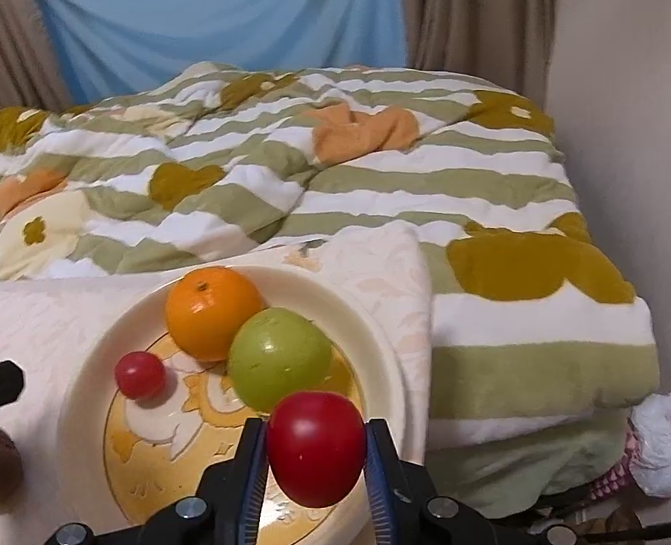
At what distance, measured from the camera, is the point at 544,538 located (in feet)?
0.190

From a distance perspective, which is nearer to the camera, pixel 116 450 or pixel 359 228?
pixel 116 450

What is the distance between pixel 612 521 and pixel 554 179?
0.636 meters

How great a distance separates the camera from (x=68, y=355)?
0.261 meters

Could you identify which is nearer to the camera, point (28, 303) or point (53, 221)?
point (28, 303)

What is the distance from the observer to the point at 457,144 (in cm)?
71.9

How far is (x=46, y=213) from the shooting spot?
0.689 m

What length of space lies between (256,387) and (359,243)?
14.4 centimetres

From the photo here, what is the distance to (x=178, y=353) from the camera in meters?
0.246

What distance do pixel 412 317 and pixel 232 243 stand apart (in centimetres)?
38.5

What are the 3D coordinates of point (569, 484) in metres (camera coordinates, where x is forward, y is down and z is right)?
(0.456, 0.297, 0.356)

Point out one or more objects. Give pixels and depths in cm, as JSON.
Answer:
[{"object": "small red fruit", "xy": [141, 376], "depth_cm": 21.0}, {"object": "green apple", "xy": [280, 359], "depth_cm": 18.6}, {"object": "striped quilt", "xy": [313, 180], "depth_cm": 70.9}, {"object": "red apple", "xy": [316, 450], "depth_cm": 10.0}, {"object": "cream plate", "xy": [85, 382], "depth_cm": 20.8}]

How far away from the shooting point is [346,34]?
1.223m

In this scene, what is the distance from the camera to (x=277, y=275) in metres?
0.248

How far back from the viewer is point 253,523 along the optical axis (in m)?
0.074

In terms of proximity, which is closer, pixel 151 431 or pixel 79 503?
pixel 79 503

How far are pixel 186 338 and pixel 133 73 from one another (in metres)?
1.561

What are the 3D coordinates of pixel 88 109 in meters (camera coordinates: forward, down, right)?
(1.116, -0.602, -0.831)
